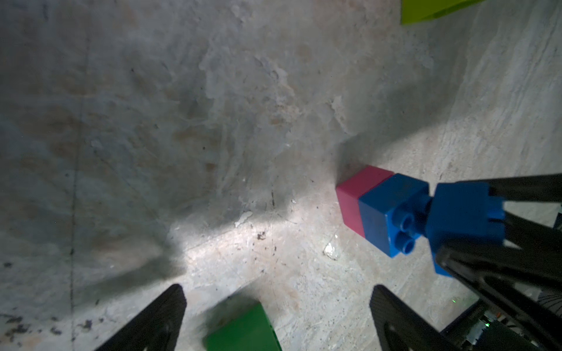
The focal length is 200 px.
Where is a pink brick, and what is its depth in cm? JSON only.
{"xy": [356, 194], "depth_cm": 12.2}
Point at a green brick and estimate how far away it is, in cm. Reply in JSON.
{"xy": [242, 329], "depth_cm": 12.2}
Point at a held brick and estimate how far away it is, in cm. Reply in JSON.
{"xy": [462, 213], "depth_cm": 9.7}
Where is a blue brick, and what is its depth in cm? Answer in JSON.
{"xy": [386, 209], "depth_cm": 10.7}
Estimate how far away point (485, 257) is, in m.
0.082
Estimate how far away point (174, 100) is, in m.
0.085
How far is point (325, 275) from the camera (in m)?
0.152
